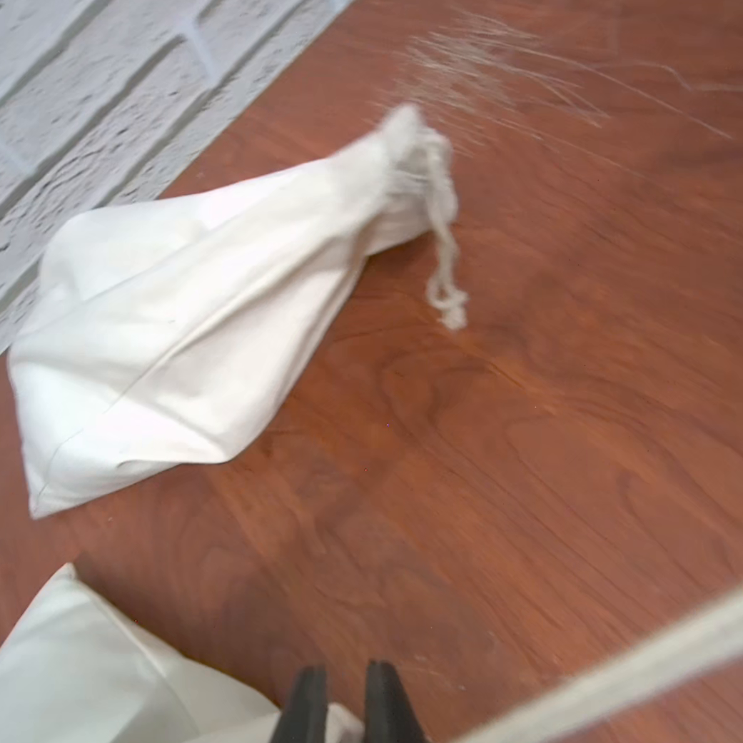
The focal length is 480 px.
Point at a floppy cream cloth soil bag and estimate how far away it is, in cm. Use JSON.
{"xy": [195, 291], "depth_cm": 20.3}
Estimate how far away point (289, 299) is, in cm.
21.5
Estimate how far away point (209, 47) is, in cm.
40.8
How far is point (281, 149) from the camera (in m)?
0.366
